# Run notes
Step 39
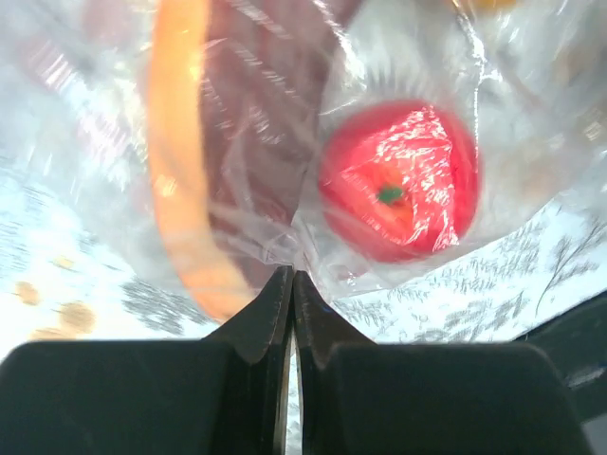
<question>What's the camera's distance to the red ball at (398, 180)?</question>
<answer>roughly 16.1 centimetres</answer>
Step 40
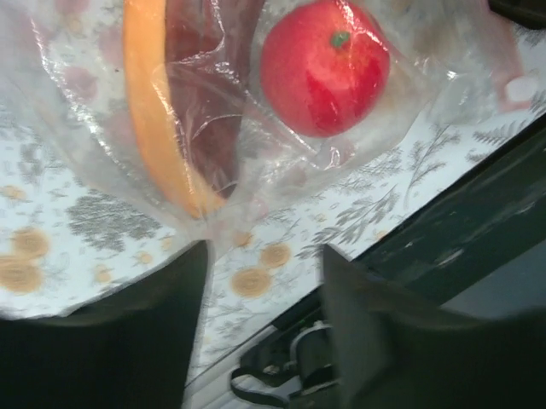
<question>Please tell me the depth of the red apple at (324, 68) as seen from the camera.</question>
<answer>roughly 16.3 centimetres</answer>
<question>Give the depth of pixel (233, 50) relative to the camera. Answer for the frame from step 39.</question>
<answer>roughly 19.0 centimetres</answer>
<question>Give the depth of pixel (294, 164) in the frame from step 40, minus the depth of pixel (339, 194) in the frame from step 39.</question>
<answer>10.6 centimetres</answer>
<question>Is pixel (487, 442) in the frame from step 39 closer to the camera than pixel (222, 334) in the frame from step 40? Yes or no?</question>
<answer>yes</answer>
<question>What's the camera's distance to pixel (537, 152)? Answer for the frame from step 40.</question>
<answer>roughly 29.4 centimetres</answer>
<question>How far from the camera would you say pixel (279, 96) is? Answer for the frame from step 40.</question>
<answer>roughly 18.0 centimetres</answer>
